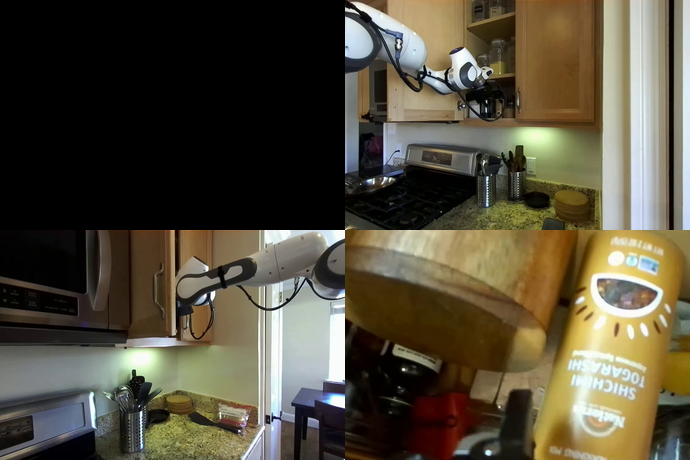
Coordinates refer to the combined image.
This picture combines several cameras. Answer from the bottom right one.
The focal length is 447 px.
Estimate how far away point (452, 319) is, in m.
0.174
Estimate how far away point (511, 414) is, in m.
0.136
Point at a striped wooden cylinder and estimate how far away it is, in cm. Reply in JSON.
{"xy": [453, 240], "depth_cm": 15.6}
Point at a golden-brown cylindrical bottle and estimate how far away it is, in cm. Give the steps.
Pixel: (612, 351)
Opposite edges: (559, 347), (665, 371)
Apparent size = √((665 - 559)² + (371 - 347)²) = 109 px
True size ≈ 4.7 cm
Depth = focal length × true size / apparent size = 447 × 4.7 / 109 = 19.3 cm
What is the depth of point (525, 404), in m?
0.143
